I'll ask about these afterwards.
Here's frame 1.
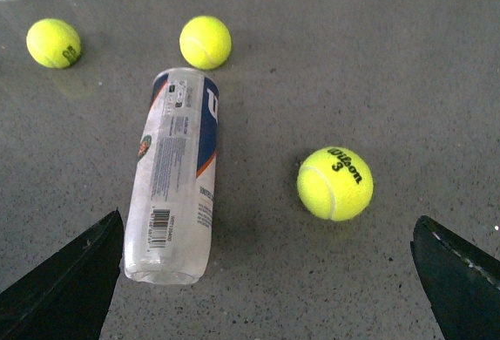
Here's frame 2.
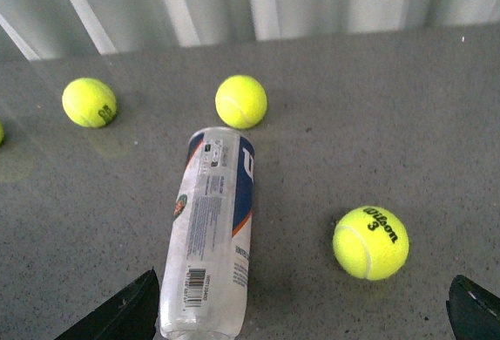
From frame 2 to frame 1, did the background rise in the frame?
yes
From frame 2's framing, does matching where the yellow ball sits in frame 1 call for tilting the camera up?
no
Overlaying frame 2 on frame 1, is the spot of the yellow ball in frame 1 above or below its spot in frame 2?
above
